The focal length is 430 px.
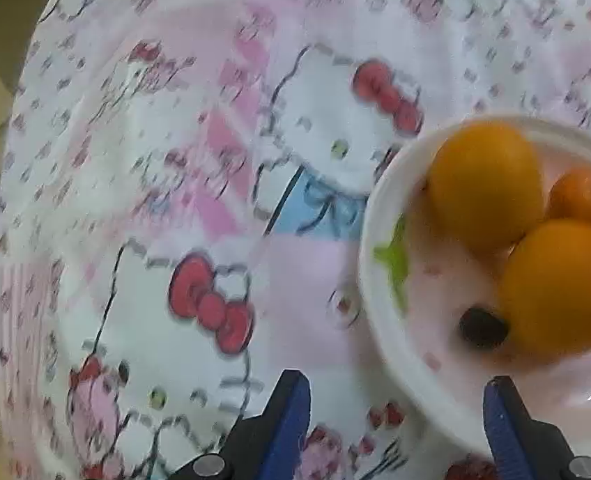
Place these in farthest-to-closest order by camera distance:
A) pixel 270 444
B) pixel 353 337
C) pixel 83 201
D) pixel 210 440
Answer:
pixel 83 201
pixel 353 337
pixel 210 440
pixel 270 444

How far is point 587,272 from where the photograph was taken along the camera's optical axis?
14.3 centimetres

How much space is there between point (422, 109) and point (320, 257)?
0.380ft

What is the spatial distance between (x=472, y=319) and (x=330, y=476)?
0.310ft

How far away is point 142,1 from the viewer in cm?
28.1

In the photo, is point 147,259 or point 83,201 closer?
point 147,259

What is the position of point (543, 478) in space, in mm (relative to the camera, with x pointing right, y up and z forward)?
(45, -45, 62)

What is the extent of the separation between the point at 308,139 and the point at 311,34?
0.087 m

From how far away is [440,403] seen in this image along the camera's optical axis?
6.19 inches

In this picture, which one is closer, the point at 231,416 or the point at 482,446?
the point at 482,446

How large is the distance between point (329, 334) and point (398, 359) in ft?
0.111

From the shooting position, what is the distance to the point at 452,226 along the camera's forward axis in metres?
0.190

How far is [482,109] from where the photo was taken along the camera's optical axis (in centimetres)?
24.0

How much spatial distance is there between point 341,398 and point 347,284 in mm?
51

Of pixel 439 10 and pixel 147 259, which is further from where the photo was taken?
pixel 439 10

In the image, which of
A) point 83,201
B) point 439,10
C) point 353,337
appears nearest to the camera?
point 353,337

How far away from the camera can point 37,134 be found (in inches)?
10.28

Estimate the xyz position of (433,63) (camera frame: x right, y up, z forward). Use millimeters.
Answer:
(84, 118, 254)

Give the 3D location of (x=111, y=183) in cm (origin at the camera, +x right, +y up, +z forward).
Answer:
(-9.9, 3.1, 21.3)

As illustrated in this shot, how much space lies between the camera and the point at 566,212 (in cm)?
19.0

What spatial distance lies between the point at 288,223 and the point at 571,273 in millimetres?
128

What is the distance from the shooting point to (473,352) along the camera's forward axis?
18.3 centimetres

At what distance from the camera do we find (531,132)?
0.217 m
